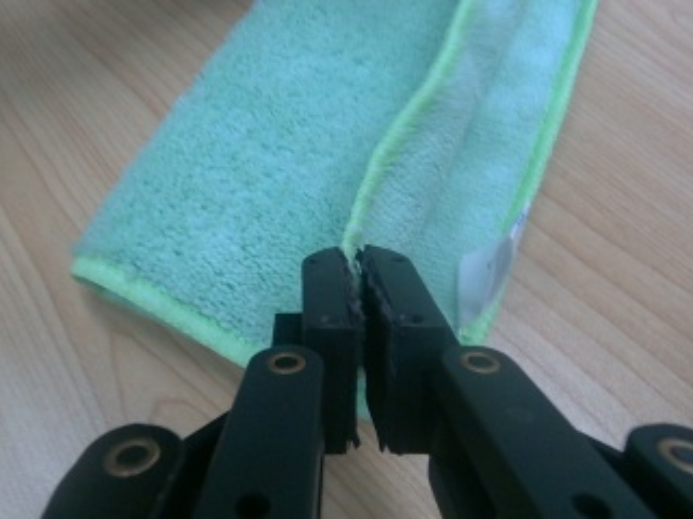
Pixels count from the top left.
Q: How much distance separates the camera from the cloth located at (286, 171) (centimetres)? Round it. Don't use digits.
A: Sixteen centimetres
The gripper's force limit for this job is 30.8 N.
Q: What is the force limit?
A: The force limit is 30.8 N.
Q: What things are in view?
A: Towel with a tag, gripper, wooden surface
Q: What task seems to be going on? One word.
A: Folding
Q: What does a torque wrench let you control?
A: How tightly a fastener is turned
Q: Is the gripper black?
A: Yes, the gripper is black.
